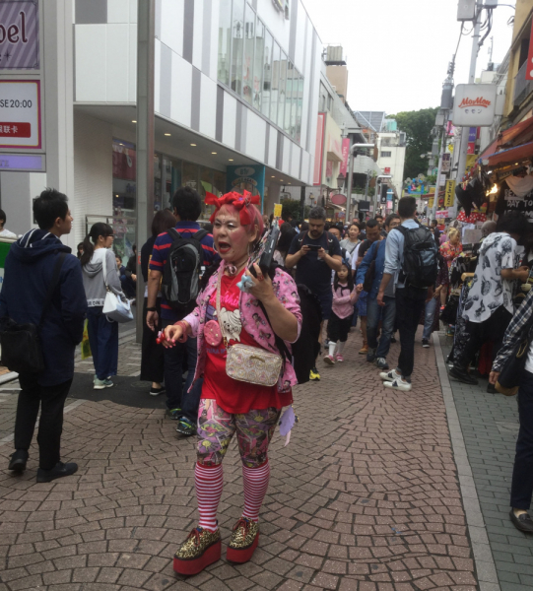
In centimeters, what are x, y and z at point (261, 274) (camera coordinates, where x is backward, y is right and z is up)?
(-230, -2, 9)

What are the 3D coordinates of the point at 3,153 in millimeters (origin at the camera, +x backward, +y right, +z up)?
(-5906, -2992, 1620)

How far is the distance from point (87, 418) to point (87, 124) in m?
8.03

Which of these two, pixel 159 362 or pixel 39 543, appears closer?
pixel 39 543

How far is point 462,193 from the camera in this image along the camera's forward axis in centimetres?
877

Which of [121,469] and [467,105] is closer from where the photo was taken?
[121,469]

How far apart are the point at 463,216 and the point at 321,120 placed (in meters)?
21.2

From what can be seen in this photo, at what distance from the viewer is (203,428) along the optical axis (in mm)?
2639

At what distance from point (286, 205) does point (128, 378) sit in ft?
66.5

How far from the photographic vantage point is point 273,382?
8.36ft

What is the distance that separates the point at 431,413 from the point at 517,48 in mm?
13835

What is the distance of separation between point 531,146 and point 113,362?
5.12 m

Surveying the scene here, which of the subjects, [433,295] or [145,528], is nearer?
[145,528]

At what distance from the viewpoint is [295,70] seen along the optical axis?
23.1 m

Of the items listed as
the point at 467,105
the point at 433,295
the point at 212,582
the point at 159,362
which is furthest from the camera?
the point at 467,105

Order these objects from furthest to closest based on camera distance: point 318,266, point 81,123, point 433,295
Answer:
point 81,123, point 433,295, point 318,266

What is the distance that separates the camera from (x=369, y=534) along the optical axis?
3.13 meters

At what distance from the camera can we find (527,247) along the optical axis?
599 cm

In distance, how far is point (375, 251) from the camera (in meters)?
7.55

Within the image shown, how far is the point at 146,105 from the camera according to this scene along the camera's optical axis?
24.9 ft

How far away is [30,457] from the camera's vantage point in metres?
3.98

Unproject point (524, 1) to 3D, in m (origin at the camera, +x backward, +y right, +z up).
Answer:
(-14.48, 7.20, 8.20)

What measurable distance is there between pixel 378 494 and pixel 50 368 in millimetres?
2415
